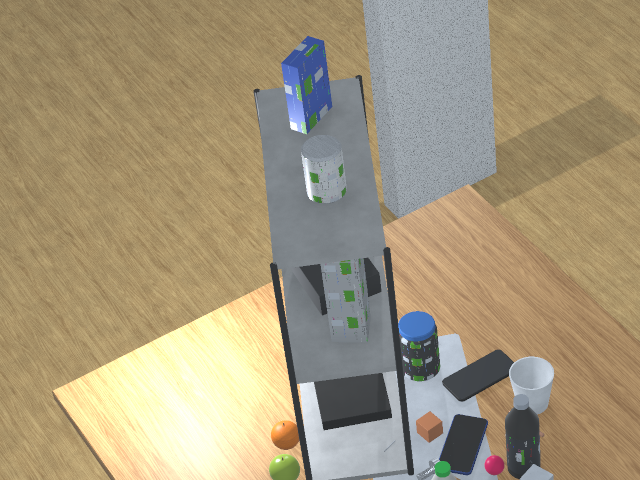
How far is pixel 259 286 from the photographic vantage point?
5.147 metres

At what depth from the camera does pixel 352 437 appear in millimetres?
3792

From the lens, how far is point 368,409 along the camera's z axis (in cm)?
380.7

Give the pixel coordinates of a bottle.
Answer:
[522,437]

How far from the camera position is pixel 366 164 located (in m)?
3.477

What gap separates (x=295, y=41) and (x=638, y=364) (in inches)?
93.69

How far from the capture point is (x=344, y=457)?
3755mm

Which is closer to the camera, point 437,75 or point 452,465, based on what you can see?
point 452,465

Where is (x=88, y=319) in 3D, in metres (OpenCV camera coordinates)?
(-0.638, 0.219, 5.121)

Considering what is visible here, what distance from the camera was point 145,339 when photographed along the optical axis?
5.042 meters

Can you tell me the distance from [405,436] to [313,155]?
0.640 metres

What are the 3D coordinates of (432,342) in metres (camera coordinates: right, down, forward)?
(0.232, 0.212, 3.832)

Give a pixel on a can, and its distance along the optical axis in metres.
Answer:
(324,169), 3.347 metres

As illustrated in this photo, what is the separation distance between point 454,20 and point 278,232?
5.685 ft

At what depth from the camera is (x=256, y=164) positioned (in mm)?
5528

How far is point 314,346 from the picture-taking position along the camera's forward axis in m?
3.569

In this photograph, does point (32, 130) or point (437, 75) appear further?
point (32, 130)

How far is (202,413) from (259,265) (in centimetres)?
134.2
